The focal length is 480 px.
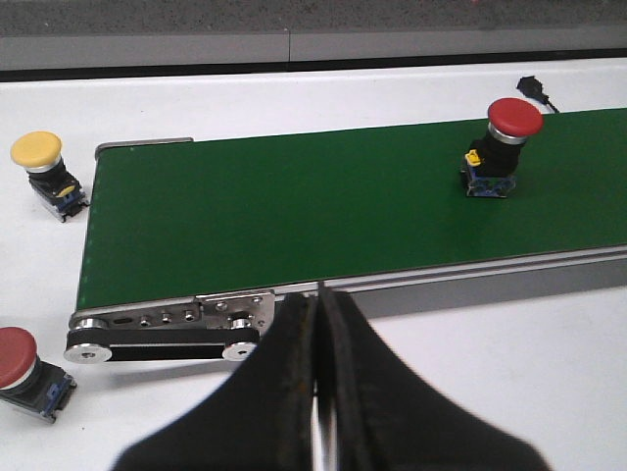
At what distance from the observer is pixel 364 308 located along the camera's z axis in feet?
1.307

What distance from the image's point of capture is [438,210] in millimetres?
376

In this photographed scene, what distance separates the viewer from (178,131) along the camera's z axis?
51.4 cm

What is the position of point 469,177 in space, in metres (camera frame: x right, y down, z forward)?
(0.121, -0.029, 0.376)

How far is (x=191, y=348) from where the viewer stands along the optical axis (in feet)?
1.079

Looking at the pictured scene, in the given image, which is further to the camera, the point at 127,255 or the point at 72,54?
the point at 72,54

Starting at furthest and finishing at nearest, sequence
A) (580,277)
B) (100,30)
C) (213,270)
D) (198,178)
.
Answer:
(100,30) → (580,277) → (198,178) → (213,270)

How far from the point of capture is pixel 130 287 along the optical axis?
0.322 meters

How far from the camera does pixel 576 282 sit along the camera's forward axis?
1.393ft

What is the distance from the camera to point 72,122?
514 millimetres

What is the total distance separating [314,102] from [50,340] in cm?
35.4

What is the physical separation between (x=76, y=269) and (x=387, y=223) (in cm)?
26.2

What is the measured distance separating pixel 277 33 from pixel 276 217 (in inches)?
10.90

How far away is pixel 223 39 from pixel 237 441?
544 mm

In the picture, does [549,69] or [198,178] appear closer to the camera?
[198,178]

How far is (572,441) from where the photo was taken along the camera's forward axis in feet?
1.124

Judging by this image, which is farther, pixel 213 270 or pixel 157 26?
pixel 157 26

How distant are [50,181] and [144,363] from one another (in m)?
0.172

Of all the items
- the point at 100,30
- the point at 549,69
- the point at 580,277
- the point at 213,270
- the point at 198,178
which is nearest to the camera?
the point at 213,270

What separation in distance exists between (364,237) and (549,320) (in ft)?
0.578

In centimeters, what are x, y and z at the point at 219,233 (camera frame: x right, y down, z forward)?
(-7.0, 1.4, 35.4)

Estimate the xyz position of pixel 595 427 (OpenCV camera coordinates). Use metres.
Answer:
(0.203, 0.154, 0.349)

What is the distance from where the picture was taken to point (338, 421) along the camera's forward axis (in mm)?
78
